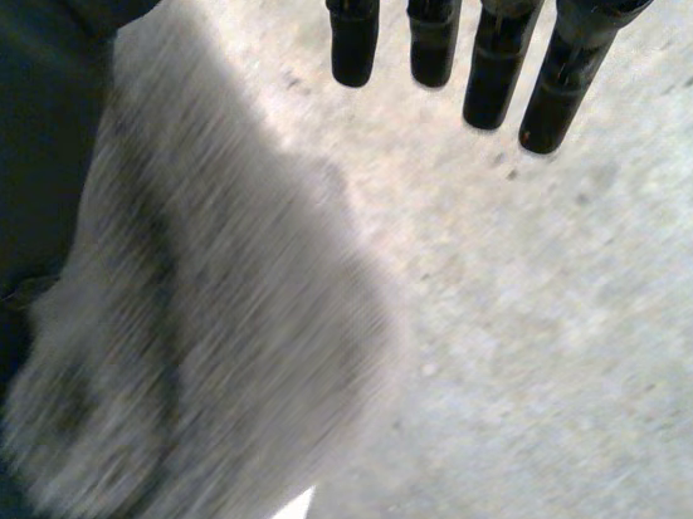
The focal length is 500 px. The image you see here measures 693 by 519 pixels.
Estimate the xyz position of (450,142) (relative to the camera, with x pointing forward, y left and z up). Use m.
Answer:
(0.522, -0.109, 0.123)

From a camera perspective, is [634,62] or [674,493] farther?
[674,493]

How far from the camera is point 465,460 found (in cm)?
61.1

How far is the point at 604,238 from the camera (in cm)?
52.0

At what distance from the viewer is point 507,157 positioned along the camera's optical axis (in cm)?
51.7

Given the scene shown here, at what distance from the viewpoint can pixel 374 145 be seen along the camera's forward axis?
0.535m

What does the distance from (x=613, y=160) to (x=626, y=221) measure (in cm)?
6.5

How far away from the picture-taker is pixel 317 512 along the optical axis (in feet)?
2.200

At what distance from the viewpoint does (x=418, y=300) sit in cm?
57.1

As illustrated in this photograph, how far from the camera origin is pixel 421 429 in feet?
2.001

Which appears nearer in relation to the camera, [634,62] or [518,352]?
[634,62]

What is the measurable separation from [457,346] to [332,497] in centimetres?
27.6

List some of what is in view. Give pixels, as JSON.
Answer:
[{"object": "sock", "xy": [215, 341]}]

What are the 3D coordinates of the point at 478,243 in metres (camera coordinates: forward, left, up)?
(0.543, -0.143, 0.018)

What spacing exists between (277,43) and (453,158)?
224 mm

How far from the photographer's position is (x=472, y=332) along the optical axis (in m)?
0.569

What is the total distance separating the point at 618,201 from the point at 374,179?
0.251 meters
